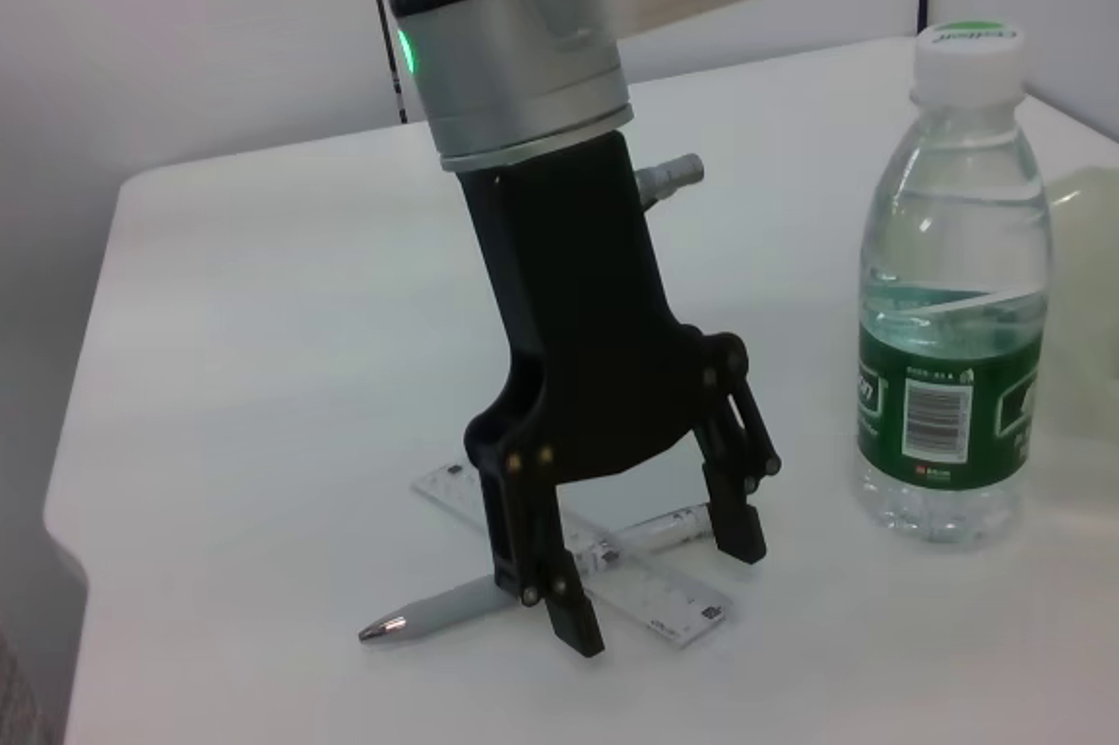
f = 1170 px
**Question:** Could you estimate how far the upright bottle is from the camera? Answer in centimeters. Answer in JSON.
**Answer:** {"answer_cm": 37}

**Question:** Whats the length of the upright bottle
Answer in centimeters. Answer in JSON.
**Answer:** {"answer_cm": 18}

